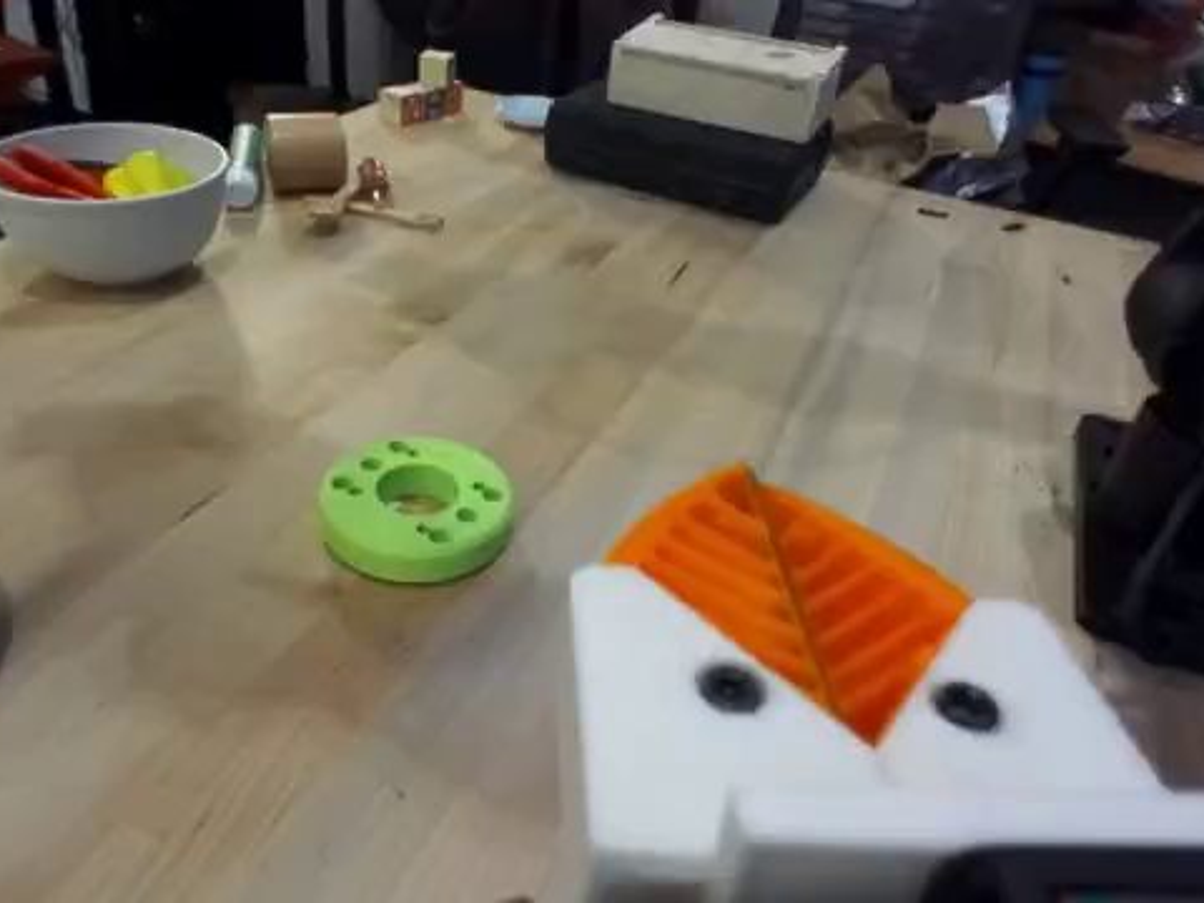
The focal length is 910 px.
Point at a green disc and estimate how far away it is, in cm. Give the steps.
Position in the image: (415, 492)
Endpoints: (322, 510), (510, 510)
Span in pixels = 510 - 322 = 188 px
Real span ≈ 8.3 cm
Distance = focal length * real span / span in pixels = 910 * 8.3 / 188 = 40.2 cm
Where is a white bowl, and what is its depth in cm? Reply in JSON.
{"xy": [109, 242], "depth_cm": 55.2}
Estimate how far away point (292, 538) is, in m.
0.417
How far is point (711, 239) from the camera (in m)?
0.750
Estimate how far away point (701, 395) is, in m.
0.549
